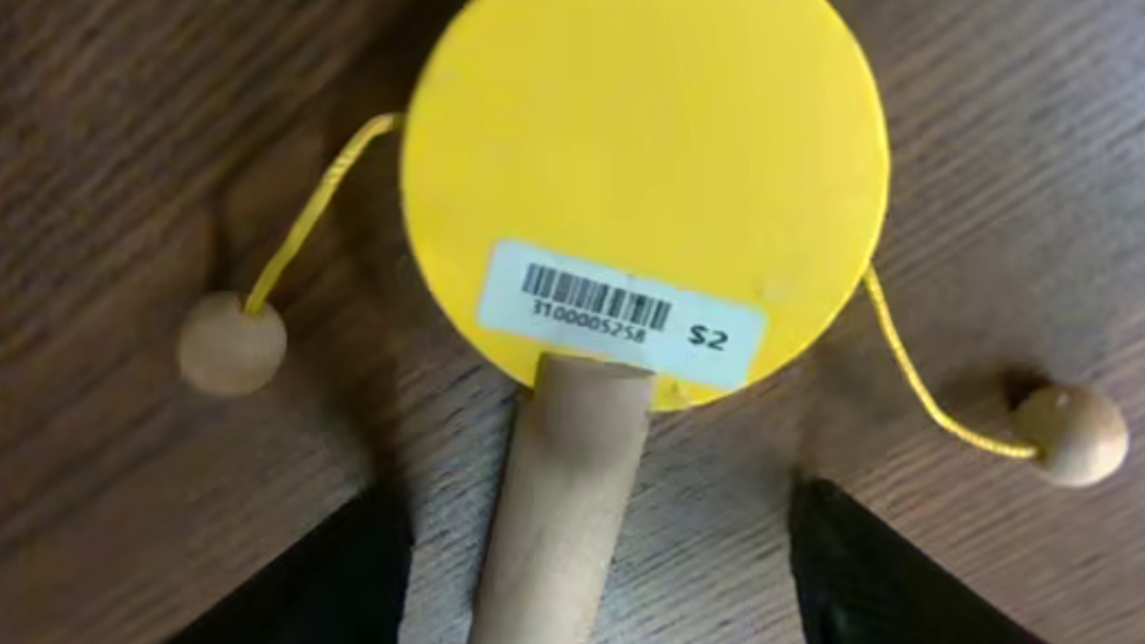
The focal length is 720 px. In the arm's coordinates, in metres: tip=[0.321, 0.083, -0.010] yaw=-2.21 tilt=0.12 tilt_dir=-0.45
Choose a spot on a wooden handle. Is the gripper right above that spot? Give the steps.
Wooden handle: at (559, 508)
Spot straight below the gripper: (599, 519)
Offset right in the image ≈ -0.004 m
Offset up in the image ≈ 0.010 m
Image right, in the arm's axes = (cos(yaw), sin(yaw)) = (cos(-2.21), sin(-2.21)) = (-0.597, -0.803)
Image up, in the arm's axes = (-sin(yaw), cos(yaw)) = (0.803, -0.597)
Move = offset right × image right + offset up × image up = -0.004 × (-0.597, -0.803) + 0.010 × (0.803, -0.597) = (0.010, -0.003) m
New position = tip + move = (0.321, 0.083) + (0.010, -0.003) = (0.331, 0.080) m
Length of the move = √(0.010² + (-0.003)²) = 0.010 m
Lined up (within 0.02 m)? 0.010 < 0.02, so yes
